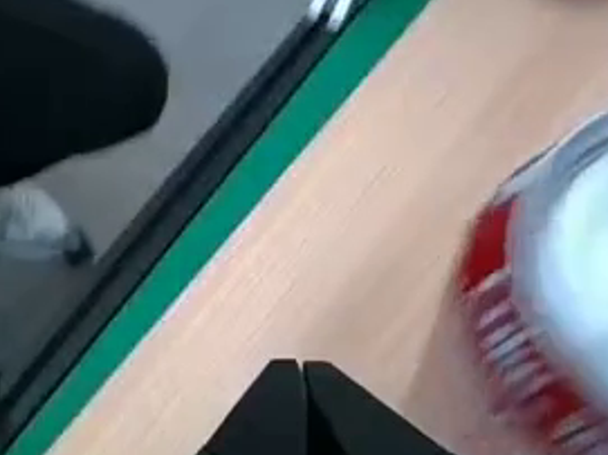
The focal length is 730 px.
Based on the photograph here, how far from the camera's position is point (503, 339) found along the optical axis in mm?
117

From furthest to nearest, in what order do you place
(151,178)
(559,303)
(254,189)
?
(151,178)
(254,189)
(559,303)

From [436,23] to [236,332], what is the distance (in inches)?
5.67

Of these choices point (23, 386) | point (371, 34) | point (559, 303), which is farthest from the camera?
point (371, 34)

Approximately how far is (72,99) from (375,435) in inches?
26.95

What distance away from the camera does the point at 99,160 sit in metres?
1.223

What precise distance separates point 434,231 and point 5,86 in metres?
0.553

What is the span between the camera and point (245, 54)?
1342 mm

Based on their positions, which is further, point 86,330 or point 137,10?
point 137,10

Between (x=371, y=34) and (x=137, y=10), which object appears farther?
(x=137, y=10)

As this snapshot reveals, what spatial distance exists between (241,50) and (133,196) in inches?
14.04

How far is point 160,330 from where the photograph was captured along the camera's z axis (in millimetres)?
228

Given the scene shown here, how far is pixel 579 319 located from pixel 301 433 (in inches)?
1.99

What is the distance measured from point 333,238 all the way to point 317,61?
12.0cm

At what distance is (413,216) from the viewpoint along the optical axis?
0.803 feet

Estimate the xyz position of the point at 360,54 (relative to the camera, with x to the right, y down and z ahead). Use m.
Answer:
(0.024, -0.076, 0.330)

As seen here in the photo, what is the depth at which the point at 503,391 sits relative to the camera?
11.9 cm

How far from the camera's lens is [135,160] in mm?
1224

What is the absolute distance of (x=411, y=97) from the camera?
269mm

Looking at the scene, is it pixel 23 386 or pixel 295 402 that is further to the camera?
pixel 23 386

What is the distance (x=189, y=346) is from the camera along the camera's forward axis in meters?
0.225

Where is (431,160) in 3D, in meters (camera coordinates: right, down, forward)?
(0.043, -0.023, 0.256)

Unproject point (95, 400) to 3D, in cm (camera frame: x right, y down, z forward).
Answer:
(-6.5, 5.3, 21.7)
